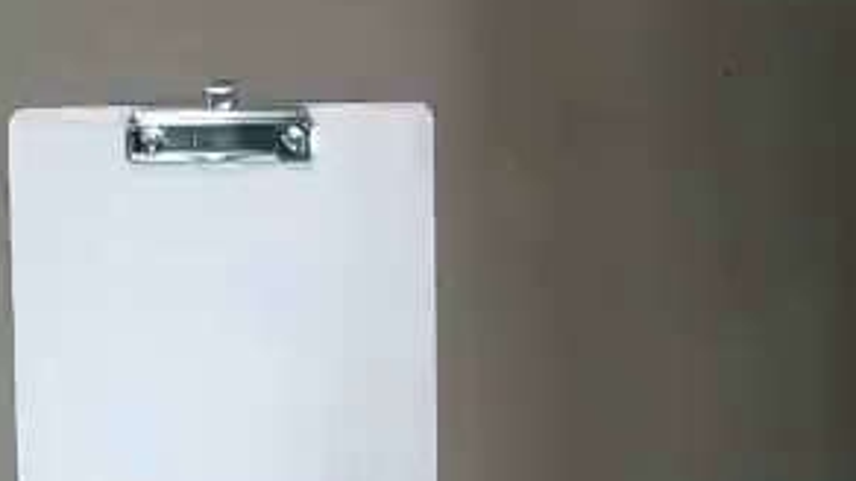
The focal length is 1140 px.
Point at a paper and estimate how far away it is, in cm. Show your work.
Position in the image: (224, 388)
Opposite edges: (15, 398), (434, 393)
Apparent span = √((434 - 15)² + (398 - 393)²) = 419 px
Actual span ≈ 22.2 cm
Distance from the camera = focal length · actual span / apparent span = 1140 · 22.2 / 419 = 60.4 cm
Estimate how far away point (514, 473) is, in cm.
60.5
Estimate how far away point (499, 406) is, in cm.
60.4
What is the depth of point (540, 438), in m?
0.60
